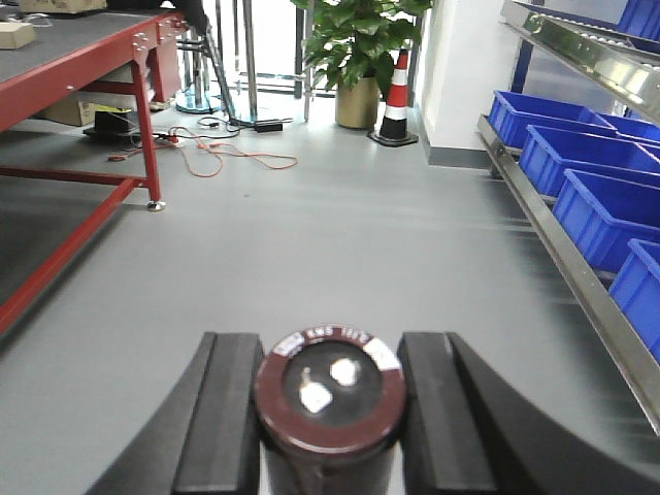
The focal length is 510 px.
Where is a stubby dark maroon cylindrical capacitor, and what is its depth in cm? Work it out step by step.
Pixel: (328, 386)
Endpoints: (257, 409), (403, 409)
Apparent size = 403 - 257 = 146 px
True size ≈ 2.8 cm
Depth = focal length · true size / apparent size = 510 · 2.8 / 146 = 9.8 cm
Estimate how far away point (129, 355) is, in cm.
153.0
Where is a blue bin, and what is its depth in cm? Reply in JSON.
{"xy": [603, 211], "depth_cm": 141.4}
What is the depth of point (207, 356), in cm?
10.8
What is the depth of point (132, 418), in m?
1.35
